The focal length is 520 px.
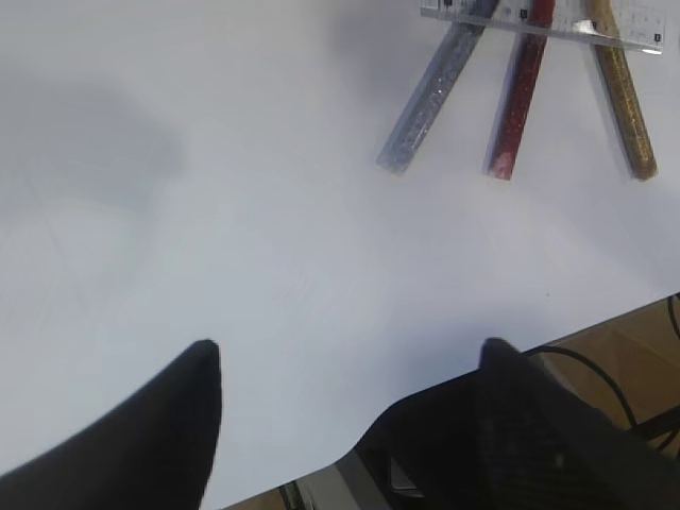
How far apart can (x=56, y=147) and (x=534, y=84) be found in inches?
11.09

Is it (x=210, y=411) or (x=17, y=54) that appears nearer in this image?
(x=210, y=411)

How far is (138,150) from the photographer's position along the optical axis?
0.286 metres

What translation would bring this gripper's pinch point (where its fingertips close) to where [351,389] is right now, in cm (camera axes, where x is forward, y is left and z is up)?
(21.1, -0.4, -6.4)

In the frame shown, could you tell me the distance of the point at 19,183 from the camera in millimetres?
273

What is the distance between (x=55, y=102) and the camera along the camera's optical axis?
0.274 meters

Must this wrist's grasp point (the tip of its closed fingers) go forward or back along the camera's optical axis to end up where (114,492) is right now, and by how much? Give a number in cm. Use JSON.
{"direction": "back", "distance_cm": 5.3}

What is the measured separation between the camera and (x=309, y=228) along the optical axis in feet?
1.034

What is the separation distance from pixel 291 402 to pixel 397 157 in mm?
164

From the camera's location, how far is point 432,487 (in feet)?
1.292

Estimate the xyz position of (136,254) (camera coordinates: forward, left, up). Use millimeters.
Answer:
(292, 113, -9)

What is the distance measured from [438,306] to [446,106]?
0.419 feet

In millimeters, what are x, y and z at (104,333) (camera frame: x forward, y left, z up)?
(292, 131, -53)

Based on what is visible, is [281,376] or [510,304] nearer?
[281,376]

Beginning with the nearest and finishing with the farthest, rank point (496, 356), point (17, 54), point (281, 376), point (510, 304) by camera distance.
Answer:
point (496, 356) < point (17, 54) < point (281, 376) < point (510, 304)

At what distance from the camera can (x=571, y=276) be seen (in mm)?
364

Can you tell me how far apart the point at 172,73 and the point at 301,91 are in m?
0.071

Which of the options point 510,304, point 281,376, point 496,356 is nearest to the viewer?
point 496,356

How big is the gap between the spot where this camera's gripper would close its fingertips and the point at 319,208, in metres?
0.201

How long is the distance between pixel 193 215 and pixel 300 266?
0.069 meters

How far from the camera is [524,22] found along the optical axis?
1.072 ft

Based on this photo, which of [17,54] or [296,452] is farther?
[296,452]

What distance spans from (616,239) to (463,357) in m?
0.138

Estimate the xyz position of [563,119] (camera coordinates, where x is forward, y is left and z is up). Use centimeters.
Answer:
(35.0, -14.8, 7.9)

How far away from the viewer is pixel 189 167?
0.964 ft

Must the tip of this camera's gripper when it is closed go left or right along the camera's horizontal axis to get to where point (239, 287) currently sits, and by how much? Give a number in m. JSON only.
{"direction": "left", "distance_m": 0.062}

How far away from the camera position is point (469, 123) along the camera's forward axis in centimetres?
33.3
